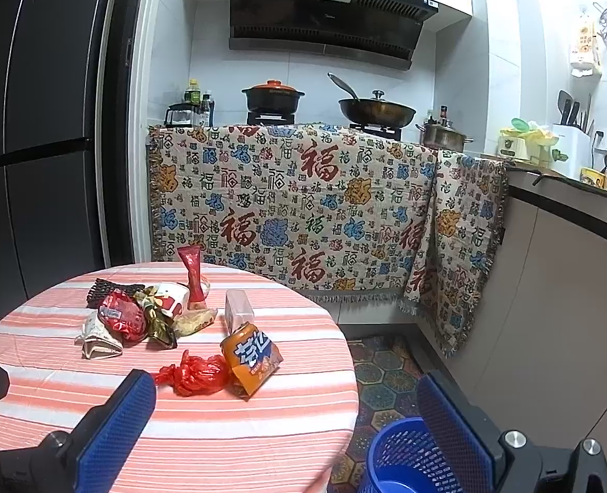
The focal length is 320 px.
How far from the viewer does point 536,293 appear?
0.633 metres

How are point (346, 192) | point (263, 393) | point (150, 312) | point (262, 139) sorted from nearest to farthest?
point (263, 393) → point (150, 312) → point (262, 139) → point (346, 192)

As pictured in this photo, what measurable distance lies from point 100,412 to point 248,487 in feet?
0.864

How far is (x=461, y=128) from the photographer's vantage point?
1308mm

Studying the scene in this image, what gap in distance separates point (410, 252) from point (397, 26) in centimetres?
109.4

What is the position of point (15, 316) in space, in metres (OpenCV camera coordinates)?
(-0.583, 0.124, 0.432)

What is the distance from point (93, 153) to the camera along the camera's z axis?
84.3cm

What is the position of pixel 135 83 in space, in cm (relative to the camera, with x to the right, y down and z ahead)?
(-49.8, -51.5, 78.0)

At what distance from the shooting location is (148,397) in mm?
98

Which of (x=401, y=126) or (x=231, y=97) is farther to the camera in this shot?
(x=231, y=97)

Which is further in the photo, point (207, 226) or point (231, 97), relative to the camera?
point (231, 97)

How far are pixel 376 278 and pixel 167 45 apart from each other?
1205 mm

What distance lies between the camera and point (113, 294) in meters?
0.462

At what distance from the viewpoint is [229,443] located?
0.301 meters

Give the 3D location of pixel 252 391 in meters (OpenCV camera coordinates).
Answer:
(-0.064, 0.185, 0.373)

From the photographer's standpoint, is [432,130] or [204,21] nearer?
[432,130]

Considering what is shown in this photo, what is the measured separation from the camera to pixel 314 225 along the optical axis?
105.7cm

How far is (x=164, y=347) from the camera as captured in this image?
0.448m

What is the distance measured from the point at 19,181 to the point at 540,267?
167.7cm

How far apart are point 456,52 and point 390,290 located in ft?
4.090

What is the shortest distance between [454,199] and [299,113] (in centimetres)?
89.2

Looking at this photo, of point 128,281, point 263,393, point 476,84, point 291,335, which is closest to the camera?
point 263,393

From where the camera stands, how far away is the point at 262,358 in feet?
1.324
